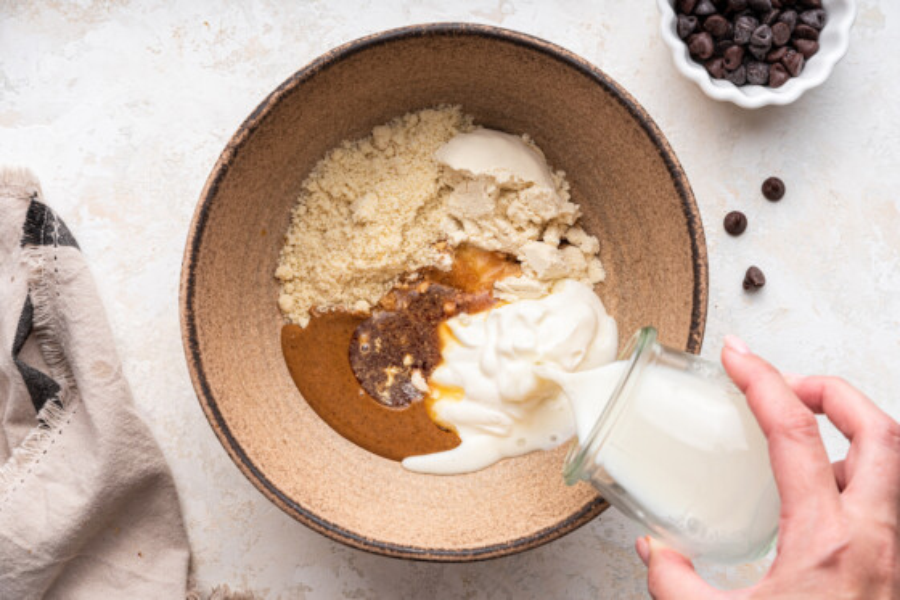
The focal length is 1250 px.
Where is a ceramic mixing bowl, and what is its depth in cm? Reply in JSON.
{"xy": [257, 227], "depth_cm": 58.9}
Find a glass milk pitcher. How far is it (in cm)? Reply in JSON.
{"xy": [682, 456], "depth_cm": 45.0}
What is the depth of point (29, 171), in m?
0.60
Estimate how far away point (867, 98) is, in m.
0.60
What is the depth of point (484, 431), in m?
0.60
